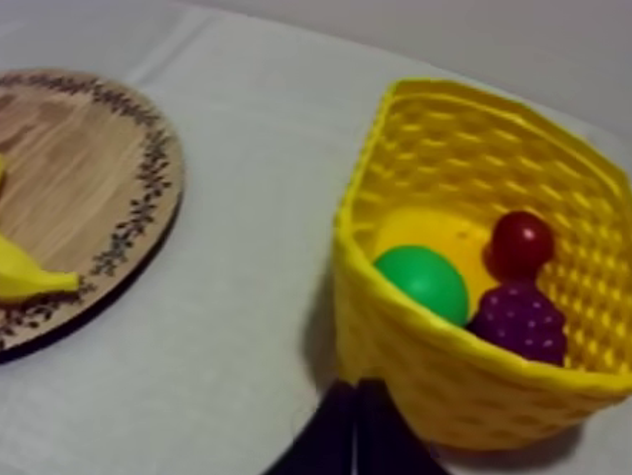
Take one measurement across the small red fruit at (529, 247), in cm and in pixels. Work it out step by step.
Actual size ≈ 4.5 cm
Edge pixels: (489, 247), (554, 247)
Size in pixels = 554 − 489 = 65 px
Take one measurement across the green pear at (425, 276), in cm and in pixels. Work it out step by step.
Actual size ≈ 5.1 cm
Edge pixels: (385, 252), (467, 302)
Size in pixels = √((467 − 385)² + (302 − 252)²) = 96 px
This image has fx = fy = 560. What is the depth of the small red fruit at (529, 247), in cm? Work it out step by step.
Depth = focal length × actual size / size in pixels = 560 × 4.5 / 65 = 38.8 cm
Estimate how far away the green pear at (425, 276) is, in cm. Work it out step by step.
Depth = focal length × actual size / size in pixels = 560 × 5.1 / 96 = 29.8 cm
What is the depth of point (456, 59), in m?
0.590
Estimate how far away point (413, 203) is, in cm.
40.9
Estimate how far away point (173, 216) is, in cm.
34.8
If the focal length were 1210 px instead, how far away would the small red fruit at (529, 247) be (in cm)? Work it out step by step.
Depth = focal length × actual size / size in pixels = 1210 × 4.5 / 65 = 83.8 cm
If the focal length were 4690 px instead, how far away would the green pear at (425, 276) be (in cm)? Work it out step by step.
Depth = focal length × actual size / size in pixels = 4690 × 5.1 / 96 = 249.2 cm
